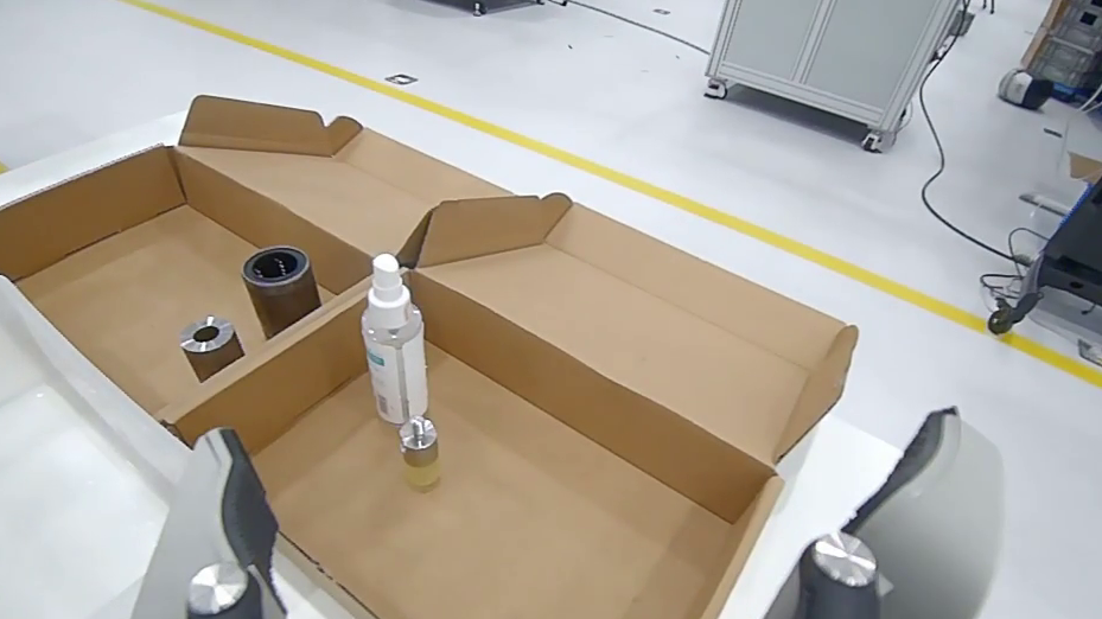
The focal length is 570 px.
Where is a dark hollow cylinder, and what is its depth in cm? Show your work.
Pixel: (279, 289)
Endpoints: (250, 299), (313, 276)
Apparent span = √((313 - 250)² + (299 - 276)²) = 67 px
Actual span ≈ 5.1 cm
Distance from the camera = focal length · actual span / apparent span = 570 · 5.1 / 67 = 43.4 cm
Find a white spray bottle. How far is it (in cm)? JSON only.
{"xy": [395, 346], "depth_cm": 38.0}
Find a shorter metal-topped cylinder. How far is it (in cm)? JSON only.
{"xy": [212, 346], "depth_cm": 41.2}
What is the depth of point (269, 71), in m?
2.50
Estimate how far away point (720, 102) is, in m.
2.88
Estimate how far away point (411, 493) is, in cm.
40.3
